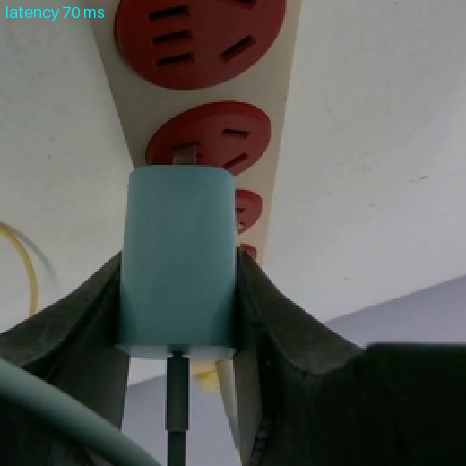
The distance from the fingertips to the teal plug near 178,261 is 3.7 cm.
